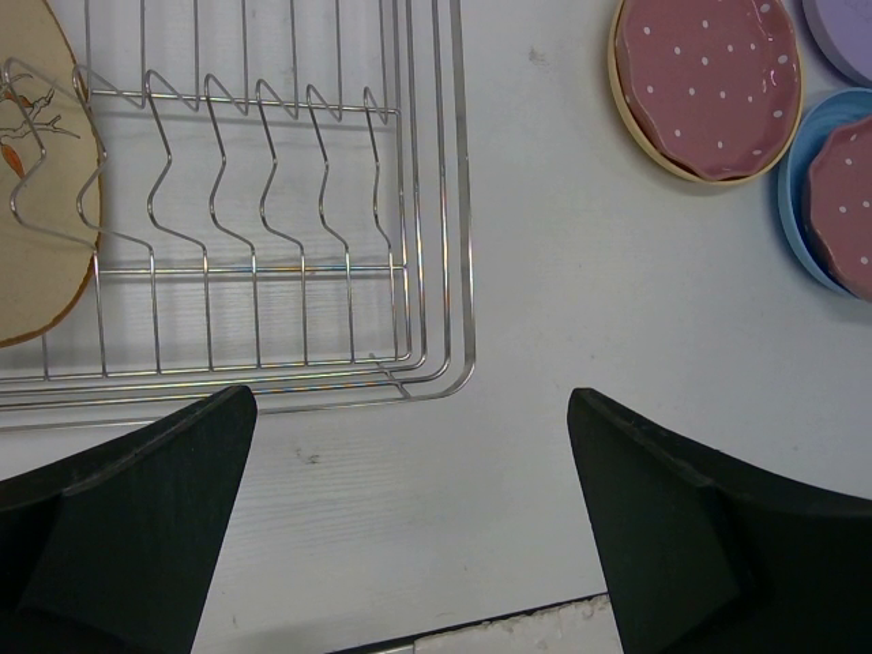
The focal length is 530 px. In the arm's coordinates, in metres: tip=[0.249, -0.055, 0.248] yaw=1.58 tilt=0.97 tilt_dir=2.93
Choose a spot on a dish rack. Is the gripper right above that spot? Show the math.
Dish rack: at (282, 180)
Where the gripper would land: (321, 377)
Offset right in the image ≈ -0.029 m
Offset up in the image ≈ 0.136 m
Image right, in the arm's axes = (cos(yaw), sin(yaw)) = (cos(1.58), sin(1.58)) = (-0.009, 1.000)
Image up, in the arm's axes = (-sin(yaw), cos(yaw)) = (-1.000, -0.009)
Move = offset right × image right + offset up × image up = -0.029 × (-0.009, 1.000) + 0.136 × (-1.000, -0.009) = (-0.136, -0.030) m
New position = tip + move = (0.249, -0.055) + (-0.136, -0.030) = (0.113, -0.085) m
Length of the move = √((-0.136)² + (-0.030)²) = 0.139 m
Lined up (within 0.02 m)? 0.139 ≥ 0.02, so no
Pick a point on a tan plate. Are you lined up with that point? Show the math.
Tan plate: at (44, 266)
Where the gripper would land: (321, 377)
Offset right in the image ≈ -0.157 m
Offset up in the image ≈ 0.063 m
Image right, in the arm's axes = (cos(yaw), sin(yaw)) = (cos(1.58), sin(1.58)) = (-0.009, 1.000)
Image up, in the arm's axes = (-sin(yaw), cos(yaw)) = (-1.000, -0.009)
Move = offset right × image right + offset up × image up = -0.157 × (-0.009, 1.000) + 0.063 × (-1.000, -0.009) = (-0.062, -0.158) m
New position = tip + move = (0.249, -0.055) + (-0.062, -0.158) = (0.187, -0.213) m
Length of the move = √((-0.062)² + (-0.158)²) = 0.170 m
Lined up (within 0.02 m)? 0.170 ≥ 0.02, so no
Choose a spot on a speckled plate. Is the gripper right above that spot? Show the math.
Speckled plate: at (710, 68)
Where the gripper would land: (321, 377)
Offset right in the image ≈ 0.313 m
Offset up in the image ≈ 0.257 m
Image right, in the arm's axes = (cos(yaw), sin(yaw)) = (cos(1.58), sin(1.58)) = (-0.009, 1.000)
Image up, in the arm's axes = (-sin(yaw), cos(yaw)) = (-1.000, -0.009)
Move = offset right × image right + offset up × image up = 0.313 × (-0.009, 1.000) + 0.257 × (-1.000, -0.009) = (-0.260, 0.311) m
New position = tip + move = (0.249, -0.055) + (-0.260, 0.311) = (-0.011, 0.256) m
Length of the move = √((-0.260)² + 0.311²) = 0.405 m
Lined up (within 0.02 m)? 0.405 ≥ 0.02, so no
